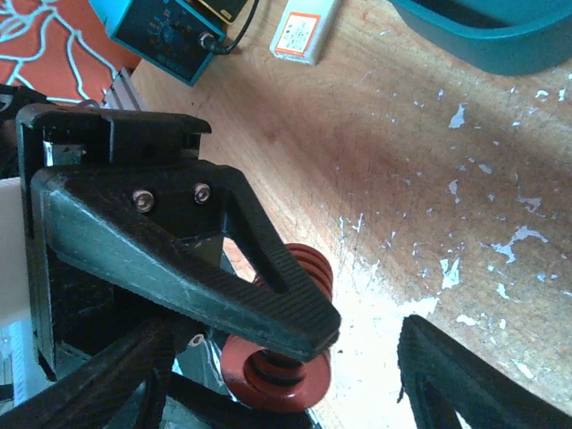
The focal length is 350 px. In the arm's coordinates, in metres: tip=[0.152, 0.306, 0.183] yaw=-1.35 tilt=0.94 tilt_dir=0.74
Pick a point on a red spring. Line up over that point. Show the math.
Red spring: at (271, 382)
Spot straight below the gripper: (286, 332)
Gap right in the picture ≈ -0.006 m
Gap up in the picture ≈ -0.013 m
Picture right, in the arm's axes = (cos(yaw), sin(yaw)) = (cos(-1.35), sin(-1.35)) = (0.219, -0.976)
Picture up, in the arm's axes = (-sin(yaw), cos(yaw)) = (0.976, 0.219)
Move = gap right * picture right + gap up * picture up = -0.006 * (0.219, -0.976) + (-0.013) * (0.976, 0.219) = (-0.014, 0.003) m
New position = tip + move = (0.152, 0.306) + (-0.014, 0.003) = (0.138, 0.309) m
Distance to move = sqrt((-0.014)^2 + 0.003^2) = 0.014 m
Already lined up (within 0.02 m)? 0.014 < 0.02, so yes
